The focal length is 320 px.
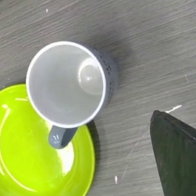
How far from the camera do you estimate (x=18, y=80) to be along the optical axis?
1.193 ft

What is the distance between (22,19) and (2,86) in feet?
0.27

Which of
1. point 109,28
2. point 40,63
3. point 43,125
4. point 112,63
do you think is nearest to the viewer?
point 40,63

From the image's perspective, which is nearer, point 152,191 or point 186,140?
point 186,140

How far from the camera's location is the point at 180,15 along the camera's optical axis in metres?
0.30

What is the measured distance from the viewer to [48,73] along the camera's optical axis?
274 mm

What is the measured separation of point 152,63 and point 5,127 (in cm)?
18.1

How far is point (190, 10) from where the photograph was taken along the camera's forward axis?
300 millimetres

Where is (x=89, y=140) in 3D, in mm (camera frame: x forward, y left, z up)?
(330, 10, -43)

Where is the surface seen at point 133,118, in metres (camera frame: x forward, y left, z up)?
(0.329, -0.035, -0.020)

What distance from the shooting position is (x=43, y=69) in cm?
26.6

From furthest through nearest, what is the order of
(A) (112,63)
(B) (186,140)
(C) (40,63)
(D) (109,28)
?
1. (D) (109,28)
2. (A) (112,63)
3. (C) (40,63)
4. (B) (186,140)

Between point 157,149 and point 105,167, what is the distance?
209 millimetres

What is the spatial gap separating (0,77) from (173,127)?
28.8 centimetres

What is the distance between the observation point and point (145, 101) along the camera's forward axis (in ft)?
1.06

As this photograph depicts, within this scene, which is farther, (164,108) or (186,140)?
(164,108)

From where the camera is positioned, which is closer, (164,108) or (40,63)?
(40,63)

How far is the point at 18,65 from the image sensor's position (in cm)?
36.1

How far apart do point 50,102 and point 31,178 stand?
0.451 feet

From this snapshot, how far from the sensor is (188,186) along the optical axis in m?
0.11

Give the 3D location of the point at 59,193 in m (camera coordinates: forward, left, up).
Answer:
(0.359, 0.044, -0.106)

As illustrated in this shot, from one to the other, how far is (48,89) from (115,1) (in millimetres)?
117

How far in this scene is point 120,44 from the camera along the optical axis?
0.32 m
